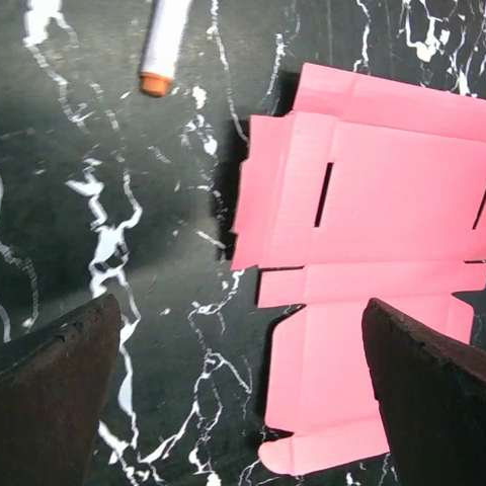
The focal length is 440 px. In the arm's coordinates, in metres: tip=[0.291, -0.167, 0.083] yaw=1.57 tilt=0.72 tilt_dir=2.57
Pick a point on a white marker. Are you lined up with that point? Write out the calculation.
White marker: pixel (166, 60)
Where the gripper would land if lowered straight down: (179, 247)
Gap right in the image: about -0.005 m
Gap up in the image: about 0.081 m
Image right, in the arm's axes = (cos(yaw), sin(yaw)) = (cos(1.57), sin(1.57)) = (0.001, 1.000)
Image up, in the arm's axes = (-sin(yaw), cos(yaw)) = (-1.000, 0.001)
Move = gap right * image right + gap up * image up = -0.005 * (0.001, 1.000) + 0.081 * (-1.000, 0.001) = (-0.081, -0.005) m
Target = tip + move = (0.291, -0.167) + (-0.081, -0.005) = (0.210, -0.172) m
Distance to move = sqrt((-0.081)^2 + (-0.005)^2) = 0.081 m
Lined up (within 0.02 m)? 0.081 >= 0.02, so no
